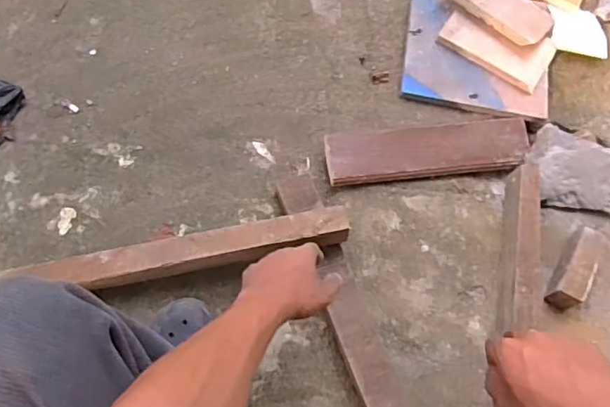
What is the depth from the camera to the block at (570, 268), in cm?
79.4
